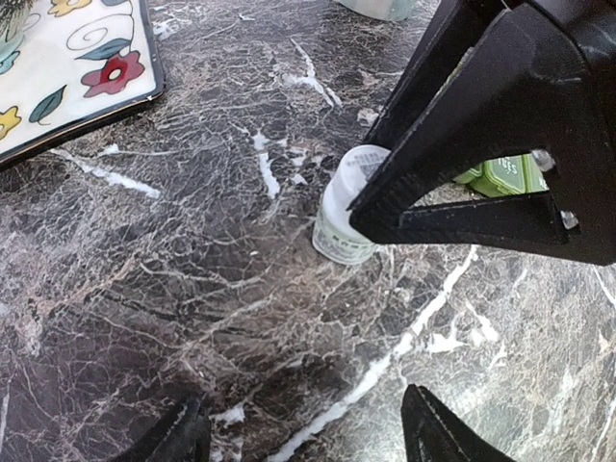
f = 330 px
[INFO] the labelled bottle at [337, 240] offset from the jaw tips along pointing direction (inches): 2.0
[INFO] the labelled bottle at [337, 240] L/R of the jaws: right
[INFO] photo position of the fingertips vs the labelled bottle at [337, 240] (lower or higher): lower
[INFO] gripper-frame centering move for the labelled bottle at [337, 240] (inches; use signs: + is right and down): 0.5, -1.3
